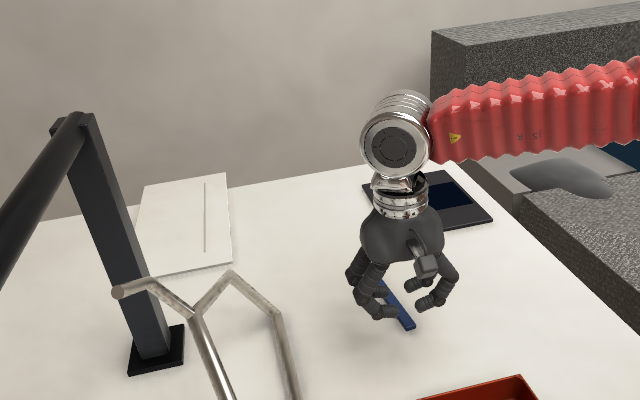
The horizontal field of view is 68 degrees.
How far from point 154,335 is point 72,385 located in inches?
4.79

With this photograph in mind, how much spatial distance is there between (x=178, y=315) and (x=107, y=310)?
117 mm

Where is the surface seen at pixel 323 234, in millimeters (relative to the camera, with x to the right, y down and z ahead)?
(6, 61, 844)

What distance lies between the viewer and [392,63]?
2009 mm

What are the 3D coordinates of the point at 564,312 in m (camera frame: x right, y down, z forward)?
(0.326, 0.150, 0.638)

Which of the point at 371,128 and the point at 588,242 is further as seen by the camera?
the point at 588,242

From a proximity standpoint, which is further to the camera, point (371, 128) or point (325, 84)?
point (325, 84)

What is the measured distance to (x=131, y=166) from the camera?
1.993 meters

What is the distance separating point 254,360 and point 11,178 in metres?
1.762

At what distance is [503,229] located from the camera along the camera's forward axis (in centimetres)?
80.9

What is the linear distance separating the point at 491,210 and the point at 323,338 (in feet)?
1.356

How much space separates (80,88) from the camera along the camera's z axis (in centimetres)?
180.5

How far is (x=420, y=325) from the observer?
0.641m

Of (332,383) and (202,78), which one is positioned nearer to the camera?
(332,383)

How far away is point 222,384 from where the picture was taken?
16.86 inches

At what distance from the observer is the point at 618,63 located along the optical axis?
0.408 meters

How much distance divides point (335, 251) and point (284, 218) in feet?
0.484

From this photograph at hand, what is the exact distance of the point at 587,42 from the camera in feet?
5.218

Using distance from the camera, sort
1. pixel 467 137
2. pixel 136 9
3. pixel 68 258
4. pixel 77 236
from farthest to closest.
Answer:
pixel 136 9, pixel 77 236, pixel 68 258, pixel 467 137

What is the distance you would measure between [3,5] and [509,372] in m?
1.889

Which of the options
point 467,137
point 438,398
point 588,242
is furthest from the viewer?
point 588,242

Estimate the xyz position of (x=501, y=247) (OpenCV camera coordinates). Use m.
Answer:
(0.292, 0.076, 0.768)

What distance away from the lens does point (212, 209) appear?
0.942 m
